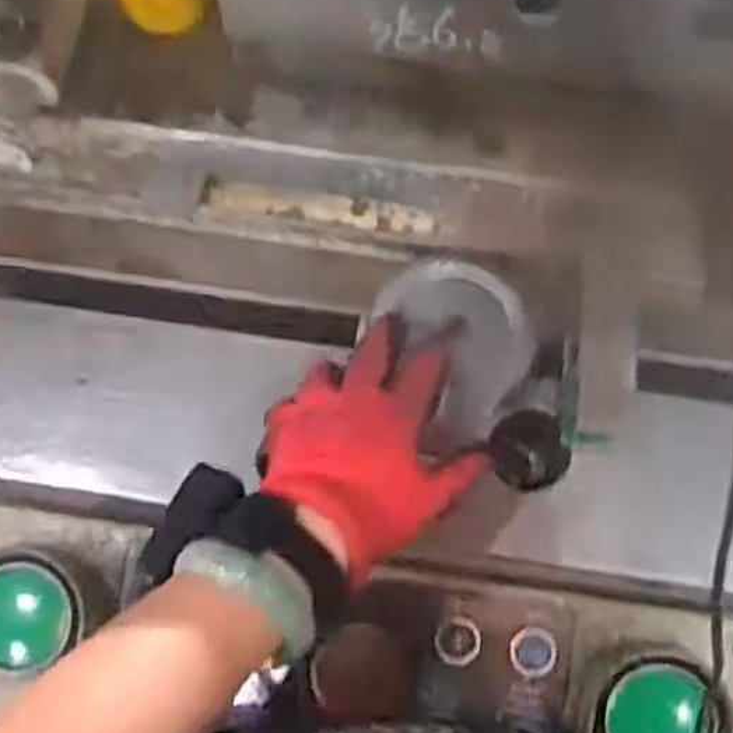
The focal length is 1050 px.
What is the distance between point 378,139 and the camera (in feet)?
1.890

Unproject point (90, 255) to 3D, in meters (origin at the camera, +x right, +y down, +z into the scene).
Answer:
(-0.189, -0.076, 0.723)

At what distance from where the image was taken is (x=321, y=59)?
1.836 feet

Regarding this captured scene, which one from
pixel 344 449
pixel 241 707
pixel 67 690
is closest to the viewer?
pixel 67 690

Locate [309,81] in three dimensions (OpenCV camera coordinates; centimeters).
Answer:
(-3.0, -15.2, 57.5)

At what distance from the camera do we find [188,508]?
532 mm

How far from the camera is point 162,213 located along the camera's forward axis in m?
0.669

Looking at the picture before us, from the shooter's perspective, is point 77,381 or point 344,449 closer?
point 344,449

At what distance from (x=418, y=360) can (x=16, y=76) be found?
25.5cm

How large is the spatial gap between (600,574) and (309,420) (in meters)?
0.245

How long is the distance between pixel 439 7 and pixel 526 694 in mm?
418

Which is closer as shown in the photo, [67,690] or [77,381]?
[67,690]

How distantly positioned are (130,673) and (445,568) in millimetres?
297

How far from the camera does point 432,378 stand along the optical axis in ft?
1.848

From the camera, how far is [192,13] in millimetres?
570

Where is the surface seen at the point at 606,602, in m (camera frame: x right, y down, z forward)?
(0.156, 0.153, 0.672)

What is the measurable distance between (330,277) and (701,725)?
37.4 cm

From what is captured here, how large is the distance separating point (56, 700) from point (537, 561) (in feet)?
1.177

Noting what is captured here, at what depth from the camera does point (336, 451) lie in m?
0.530

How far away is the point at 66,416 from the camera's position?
2.190 feet

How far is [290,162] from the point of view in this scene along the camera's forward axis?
1.956ft

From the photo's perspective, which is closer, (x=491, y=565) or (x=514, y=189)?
(x=514, y=189)

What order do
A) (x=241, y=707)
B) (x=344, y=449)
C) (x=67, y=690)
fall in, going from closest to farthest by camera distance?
(x=67, y=690)
(x=344, y=449)
(x=241, y=707)
